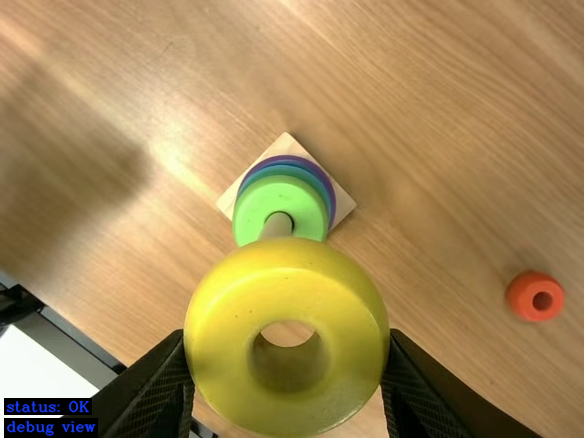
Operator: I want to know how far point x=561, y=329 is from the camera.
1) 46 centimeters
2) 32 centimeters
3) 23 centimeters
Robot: 2
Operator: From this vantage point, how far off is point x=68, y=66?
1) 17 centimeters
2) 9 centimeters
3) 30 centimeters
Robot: 3
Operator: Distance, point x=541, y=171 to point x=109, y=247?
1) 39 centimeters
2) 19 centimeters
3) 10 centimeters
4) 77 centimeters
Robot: 1
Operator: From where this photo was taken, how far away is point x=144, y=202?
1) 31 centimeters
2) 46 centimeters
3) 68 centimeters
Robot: 1
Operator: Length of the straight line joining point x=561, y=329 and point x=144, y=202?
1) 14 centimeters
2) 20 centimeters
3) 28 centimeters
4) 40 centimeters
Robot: 4
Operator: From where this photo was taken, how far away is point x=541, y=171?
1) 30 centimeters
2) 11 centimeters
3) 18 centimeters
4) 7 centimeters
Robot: 1
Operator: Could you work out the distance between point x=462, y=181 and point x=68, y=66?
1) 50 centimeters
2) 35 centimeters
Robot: 2
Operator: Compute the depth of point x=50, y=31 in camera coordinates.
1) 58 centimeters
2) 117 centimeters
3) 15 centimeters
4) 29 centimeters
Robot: 4
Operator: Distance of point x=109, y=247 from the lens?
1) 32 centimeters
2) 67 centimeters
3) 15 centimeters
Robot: 1
